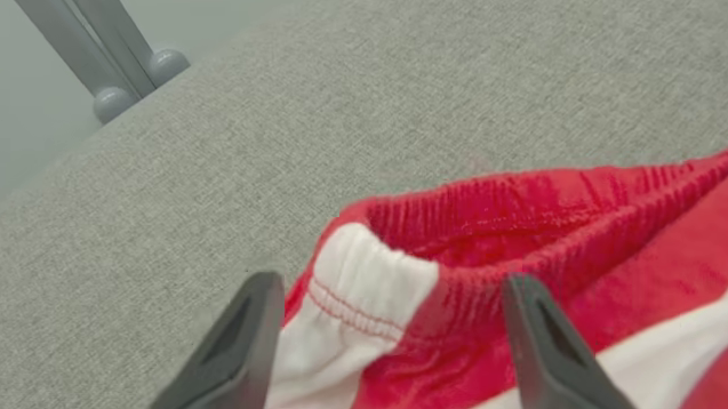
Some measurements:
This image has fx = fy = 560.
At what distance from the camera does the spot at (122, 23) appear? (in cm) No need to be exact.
Roughly 56 cm.
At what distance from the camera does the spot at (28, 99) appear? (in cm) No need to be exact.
Roughly 54 cm.
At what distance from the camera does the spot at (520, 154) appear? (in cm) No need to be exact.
Roughly 20 cm.
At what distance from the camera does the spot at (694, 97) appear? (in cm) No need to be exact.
Roughly 20 cm.
